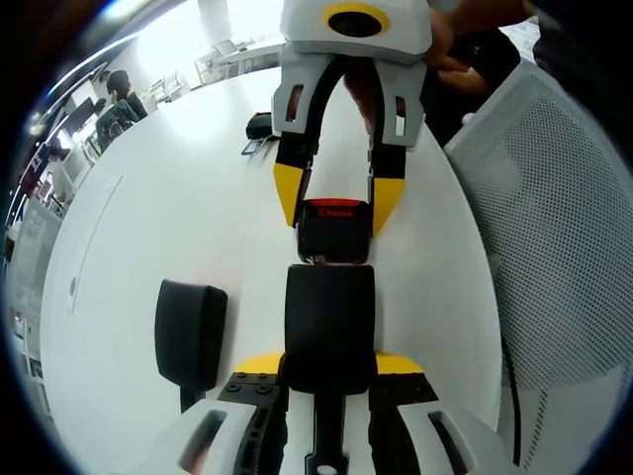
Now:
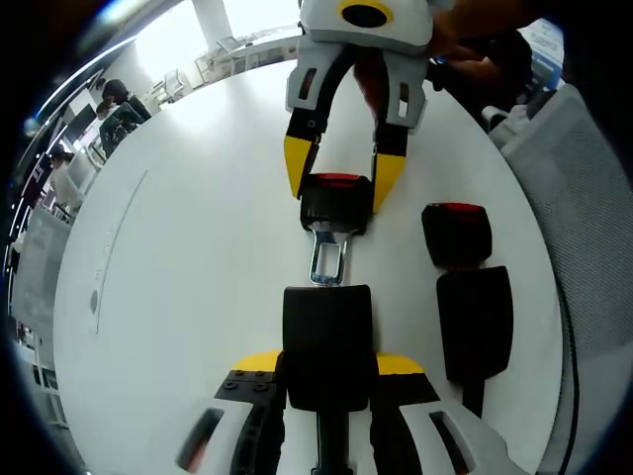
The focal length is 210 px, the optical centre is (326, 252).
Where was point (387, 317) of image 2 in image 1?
[249, 301]
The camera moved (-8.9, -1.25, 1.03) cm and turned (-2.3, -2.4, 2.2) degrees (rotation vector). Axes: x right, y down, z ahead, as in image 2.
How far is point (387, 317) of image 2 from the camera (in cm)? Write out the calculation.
Match in image 1: (249, 301)
Lens distortion: small
Without the rotation = (249, 301) rotated by (2.3, 2.4, -2.2) degrees = (261, 294)
Parallax in x = 261 - 387 = -126 px
Pixels from centre = 261 - 326 = -65 px
Depth = (focal length * move right - pixels from centre * move ahead) / parallax = (210 * (-8.9) - (-65) * 1.03) / (-126) = (-1869 - (-66.95)) / (-126) = -1802.05 / (-126) = 14.3 cm
